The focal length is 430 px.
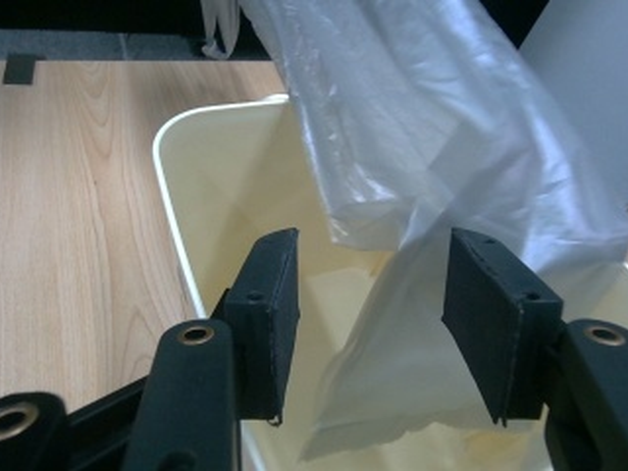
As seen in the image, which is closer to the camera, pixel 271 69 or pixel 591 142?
pixel 271 69

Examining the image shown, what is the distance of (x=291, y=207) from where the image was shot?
0.234 m

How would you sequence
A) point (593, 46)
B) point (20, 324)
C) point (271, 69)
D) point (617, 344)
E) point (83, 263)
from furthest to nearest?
point (593, 46)
point (271, 69)
point (83, 263)
point (20, 324)
point (617, 344)

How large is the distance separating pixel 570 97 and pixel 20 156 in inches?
63.69

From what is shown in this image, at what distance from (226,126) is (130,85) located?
0.900 ft

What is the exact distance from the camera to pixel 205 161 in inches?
7.18

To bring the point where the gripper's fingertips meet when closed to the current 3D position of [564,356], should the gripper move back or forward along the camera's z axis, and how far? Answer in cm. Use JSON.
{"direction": "back", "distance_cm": 4.9}

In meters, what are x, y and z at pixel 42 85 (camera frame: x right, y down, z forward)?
(-0.232, -0.129, 0.376)

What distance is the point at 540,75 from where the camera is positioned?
150.6 centimetres

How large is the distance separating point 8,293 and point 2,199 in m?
0.077

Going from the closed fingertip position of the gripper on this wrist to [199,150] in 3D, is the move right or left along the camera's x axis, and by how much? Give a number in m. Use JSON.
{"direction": "left", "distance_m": 0.062}

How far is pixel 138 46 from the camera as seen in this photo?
1289 mm

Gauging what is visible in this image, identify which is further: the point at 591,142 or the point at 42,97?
the point at 591,142

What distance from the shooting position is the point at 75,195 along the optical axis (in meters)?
0.308

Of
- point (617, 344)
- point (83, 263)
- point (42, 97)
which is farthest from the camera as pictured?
point (42, 97)

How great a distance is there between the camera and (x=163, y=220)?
1.011ft

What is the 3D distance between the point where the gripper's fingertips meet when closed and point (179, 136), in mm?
95

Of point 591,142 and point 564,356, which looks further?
point 591,142

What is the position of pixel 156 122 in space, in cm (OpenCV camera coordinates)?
(-13.5, -9.7, 37.3)

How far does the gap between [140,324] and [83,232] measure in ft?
0.266

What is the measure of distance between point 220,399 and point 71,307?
0.241 m

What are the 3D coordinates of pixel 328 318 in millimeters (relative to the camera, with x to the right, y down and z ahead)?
(10, 55, 282)

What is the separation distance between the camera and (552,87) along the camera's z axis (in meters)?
1.476

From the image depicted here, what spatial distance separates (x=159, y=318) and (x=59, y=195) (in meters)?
0.123

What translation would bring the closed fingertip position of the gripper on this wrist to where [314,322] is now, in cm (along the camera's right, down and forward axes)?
(-1.4, 5.1, 16.7)

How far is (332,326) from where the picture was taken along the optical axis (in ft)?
0.917

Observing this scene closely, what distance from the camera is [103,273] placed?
27.3 centimetres
